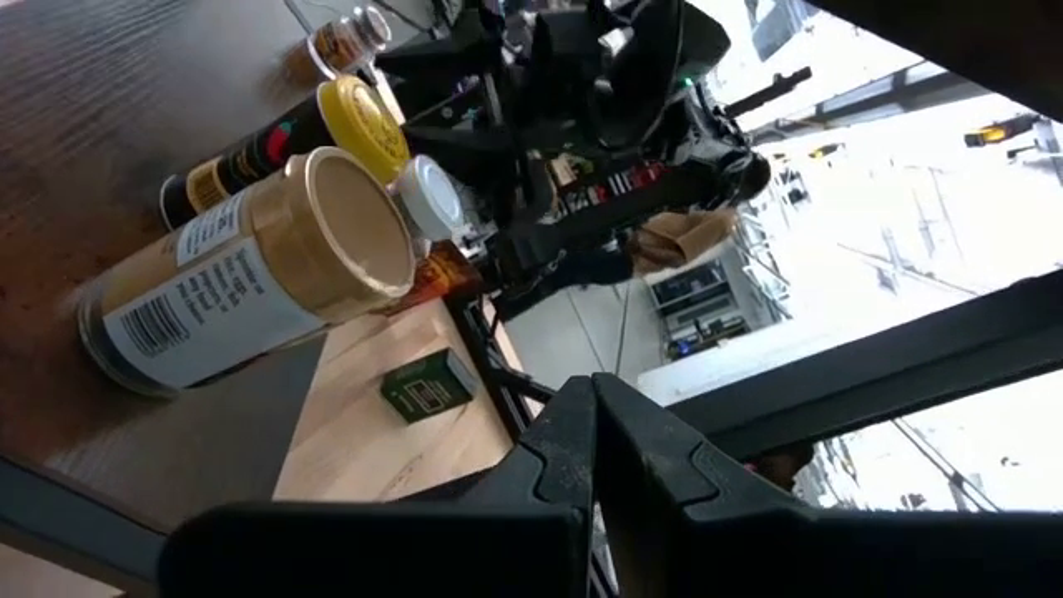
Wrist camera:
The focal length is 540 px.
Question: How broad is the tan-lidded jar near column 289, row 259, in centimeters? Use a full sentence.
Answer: For the tan-lidded jar near column 289, row 259, the width is 5.4 centimeters.

